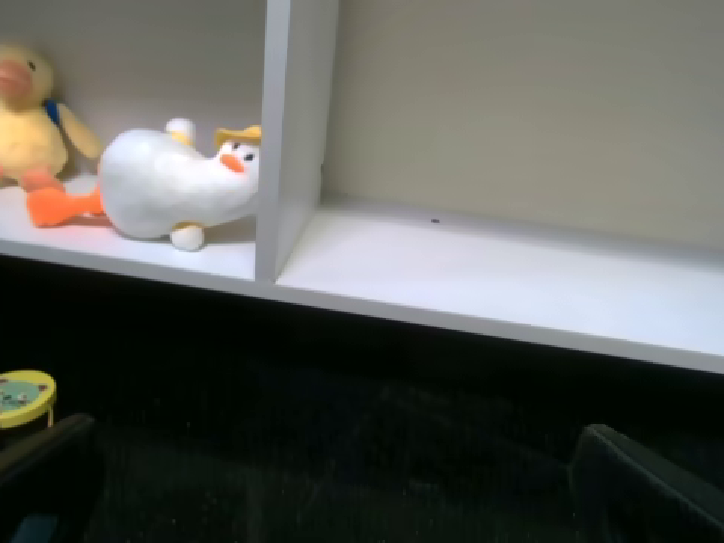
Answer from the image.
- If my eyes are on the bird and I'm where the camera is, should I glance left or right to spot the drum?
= left
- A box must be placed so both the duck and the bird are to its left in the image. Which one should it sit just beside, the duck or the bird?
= the bird
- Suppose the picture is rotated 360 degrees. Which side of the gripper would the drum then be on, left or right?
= left
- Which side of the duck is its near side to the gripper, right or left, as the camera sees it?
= right
